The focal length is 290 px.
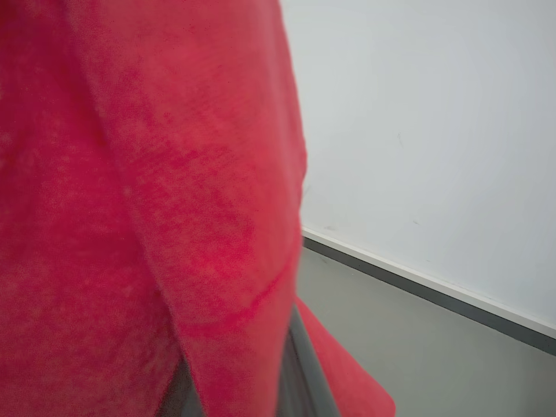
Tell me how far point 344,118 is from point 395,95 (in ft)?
0.382

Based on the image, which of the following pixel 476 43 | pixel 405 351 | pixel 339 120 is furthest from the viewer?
pixel 339 120

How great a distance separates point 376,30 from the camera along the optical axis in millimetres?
560

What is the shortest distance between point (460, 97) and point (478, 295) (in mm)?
435

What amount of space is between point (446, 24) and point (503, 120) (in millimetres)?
185

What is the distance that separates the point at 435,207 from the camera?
24.97 inches

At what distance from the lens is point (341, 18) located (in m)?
0.584

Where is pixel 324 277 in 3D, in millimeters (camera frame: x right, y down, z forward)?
(122, 186, 768)

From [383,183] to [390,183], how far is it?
0.048ft

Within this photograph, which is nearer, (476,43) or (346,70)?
(476,43)

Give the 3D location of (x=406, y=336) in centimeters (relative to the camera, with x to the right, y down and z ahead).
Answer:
(27.1, 27.0, 59.8)

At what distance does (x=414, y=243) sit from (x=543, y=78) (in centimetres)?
38.3

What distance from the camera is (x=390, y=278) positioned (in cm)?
74.6

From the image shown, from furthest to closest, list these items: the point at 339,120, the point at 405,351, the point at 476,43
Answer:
the point at 339,120
the point at 405,351
the point at 476,43

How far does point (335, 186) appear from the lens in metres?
0.764

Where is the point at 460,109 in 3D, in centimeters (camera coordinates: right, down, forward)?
(32.2, -17.6, 53.4)

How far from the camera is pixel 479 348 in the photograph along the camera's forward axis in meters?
0.567

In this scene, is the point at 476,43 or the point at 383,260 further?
the point at 383,260

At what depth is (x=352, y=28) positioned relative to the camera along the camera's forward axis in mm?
580

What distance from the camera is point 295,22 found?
0.641 meters

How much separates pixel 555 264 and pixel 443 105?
36.5 centimetres

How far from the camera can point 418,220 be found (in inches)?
26.37

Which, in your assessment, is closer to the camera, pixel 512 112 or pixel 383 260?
pixel 512 112
